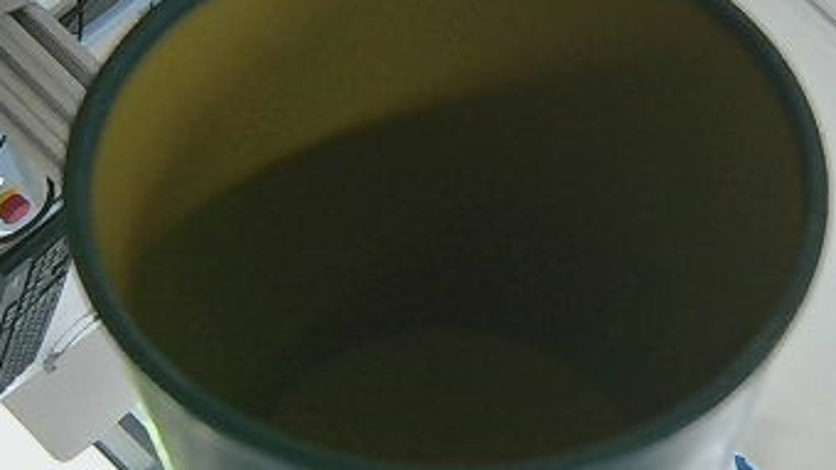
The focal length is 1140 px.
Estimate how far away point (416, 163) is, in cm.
16.7
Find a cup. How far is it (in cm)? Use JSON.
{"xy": [446, 252], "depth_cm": 17.9}
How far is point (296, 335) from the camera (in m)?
0.179
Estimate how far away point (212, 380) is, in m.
0.163
